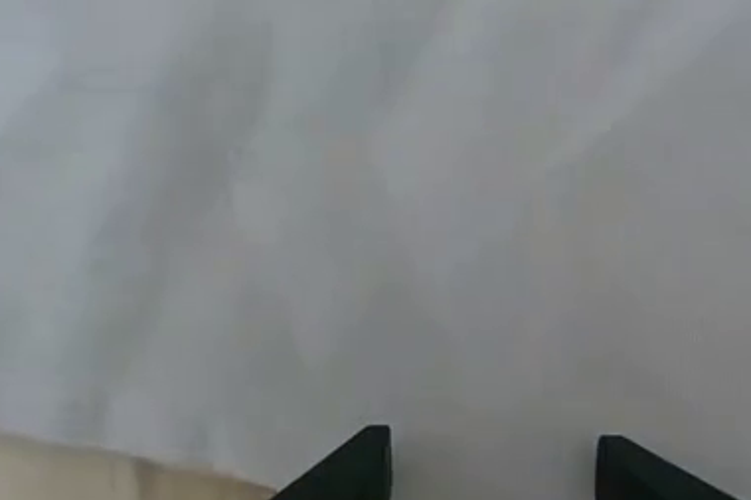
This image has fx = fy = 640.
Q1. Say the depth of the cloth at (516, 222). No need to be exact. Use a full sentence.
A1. From the lens, the cloth is about 12 centimeters away.

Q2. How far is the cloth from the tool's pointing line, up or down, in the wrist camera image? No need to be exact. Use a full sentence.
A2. To line the gripper up with the cloth in its own frame, it must move 4 centimeters up.

